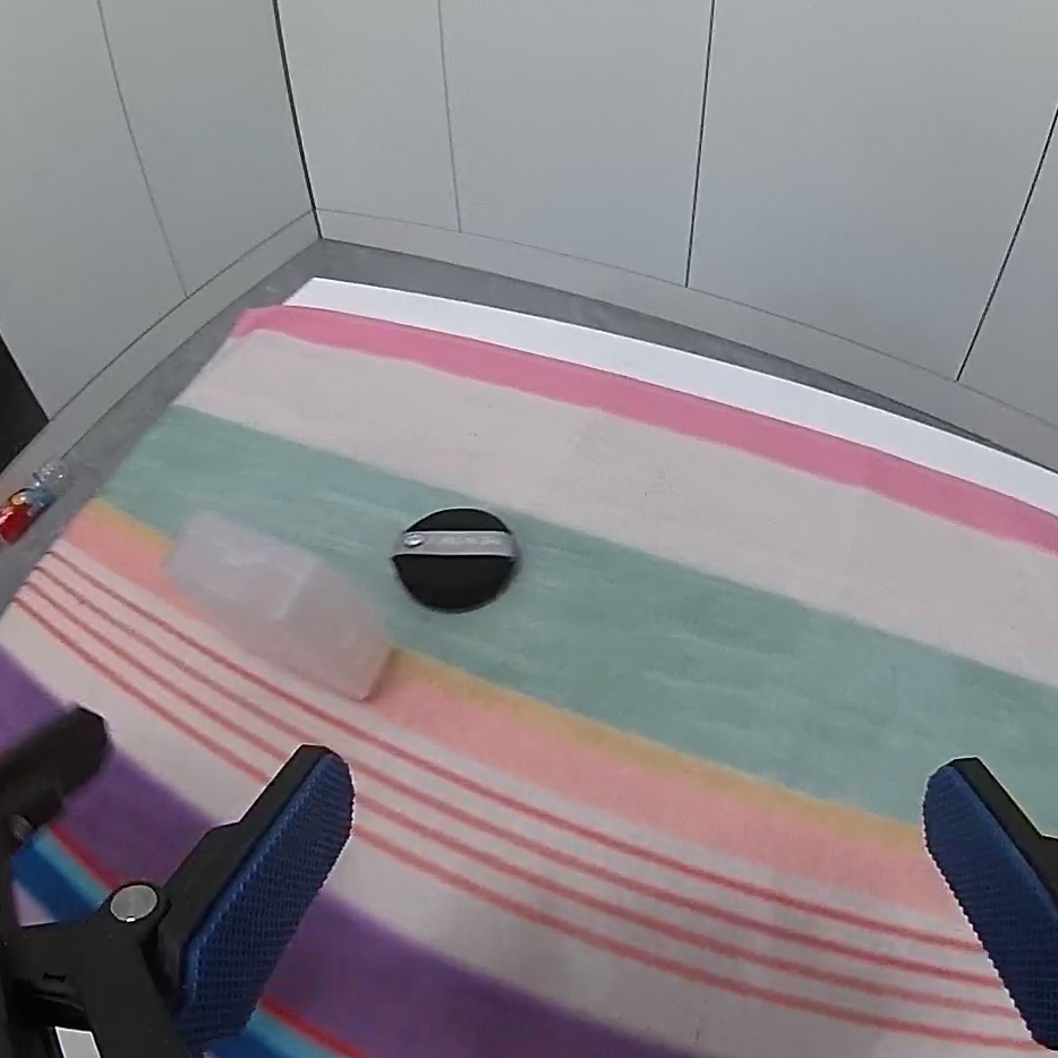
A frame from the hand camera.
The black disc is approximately 53 mm in width.
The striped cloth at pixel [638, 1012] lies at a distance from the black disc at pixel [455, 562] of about 198 mm.
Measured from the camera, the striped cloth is 207 mm away.
